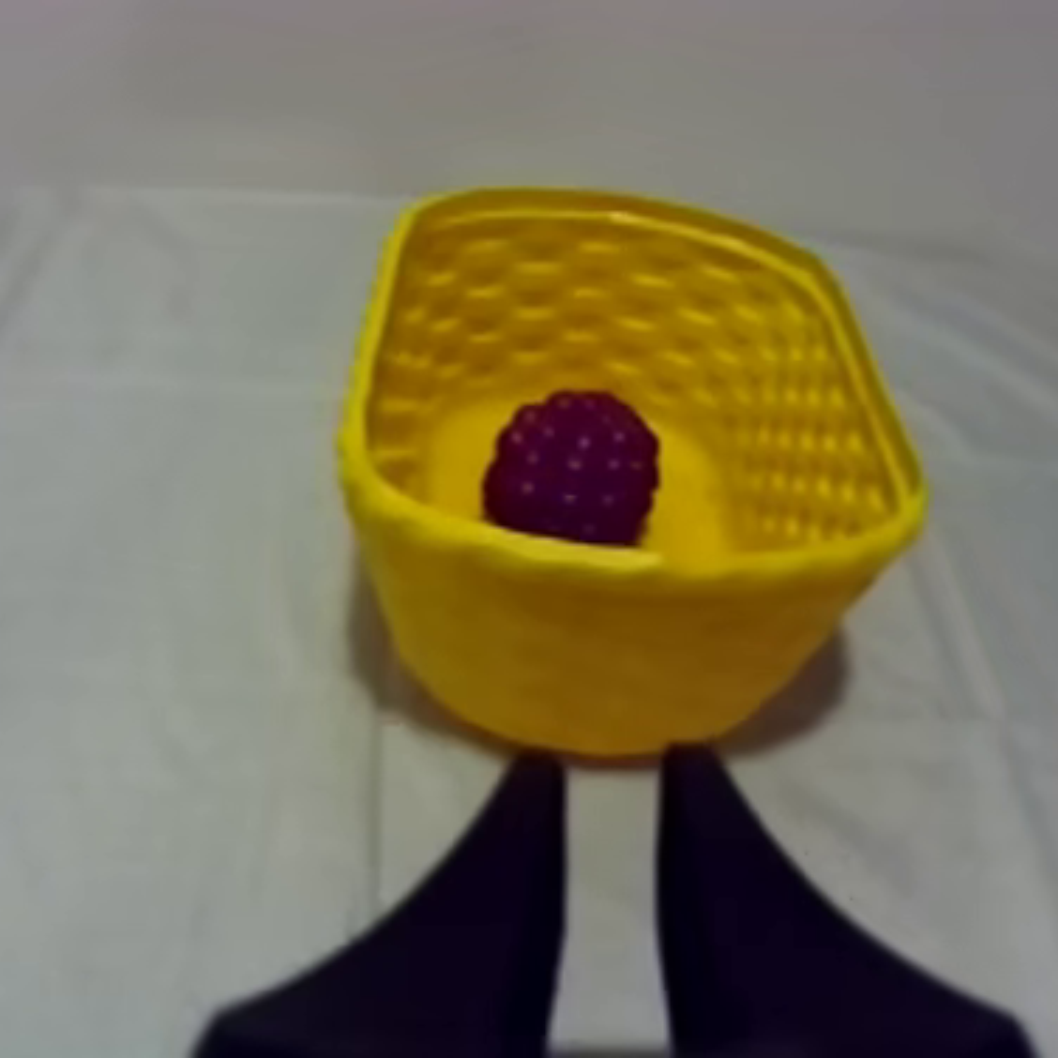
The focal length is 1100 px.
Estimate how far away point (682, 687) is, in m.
0.317
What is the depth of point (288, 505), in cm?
41.0
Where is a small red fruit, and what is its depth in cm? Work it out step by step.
Pixel: (569, 485)
Endpoints: (495, 450), (656, 478)
Apparent span = √((656 - 495)² + (478 - 450)²) = 163 px
True span ≈ 5.9 cm
Depth = focal length · true span / apparent span = 1100 · 5.9 / 163 = 39.8 cm
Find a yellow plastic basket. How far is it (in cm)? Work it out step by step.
Pixel: (600, 651)
Endpoints: (343, 416), (903, 544)
Apparent span = √((903 - 343)² + (544 - 416)²) = 574 px
True span ≈ 15.8 cm
Depth = focal length · true span / apparent span = 1100 · 15.8 / 574 = 30.3 cm
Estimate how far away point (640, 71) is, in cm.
58.4
